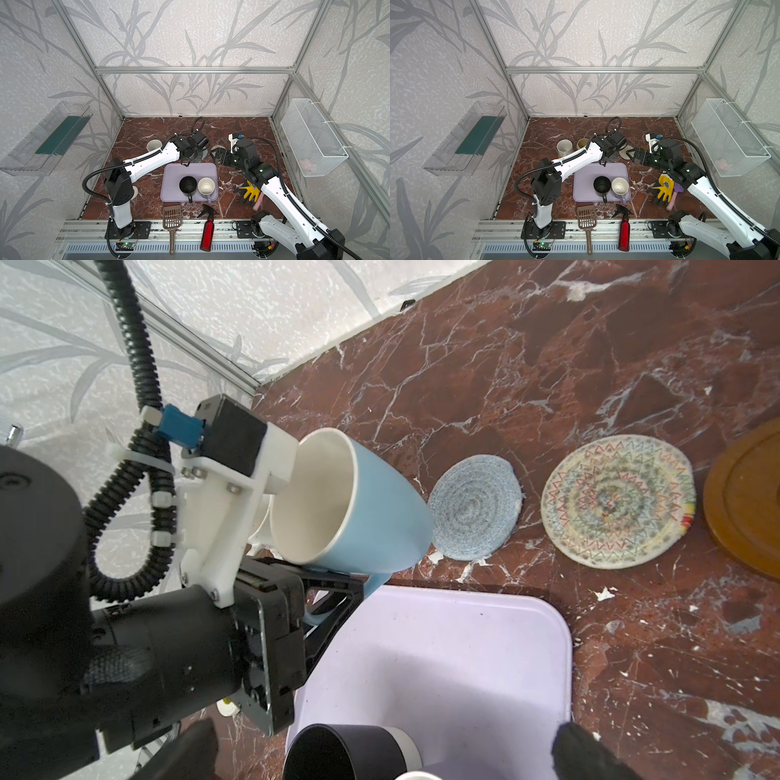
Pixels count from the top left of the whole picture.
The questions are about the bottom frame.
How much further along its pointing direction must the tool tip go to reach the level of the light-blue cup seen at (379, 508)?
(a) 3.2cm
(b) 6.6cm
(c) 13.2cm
c
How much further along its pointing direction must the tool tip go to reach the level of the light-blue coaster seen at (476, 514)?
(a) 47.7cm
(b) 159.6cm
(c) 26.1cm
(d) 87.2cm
c
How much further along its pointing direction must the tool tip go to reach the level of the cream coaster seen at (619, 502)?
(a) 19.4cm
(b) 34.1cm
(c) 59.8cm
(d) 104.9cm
a
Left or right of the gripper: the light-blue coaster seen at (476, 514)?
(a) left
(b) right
b
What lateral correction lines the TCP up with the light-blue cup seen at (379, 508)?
right by 0.3cm
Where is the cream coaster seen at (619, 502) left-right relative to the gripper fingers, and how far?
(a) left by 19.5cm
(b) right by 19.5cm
b
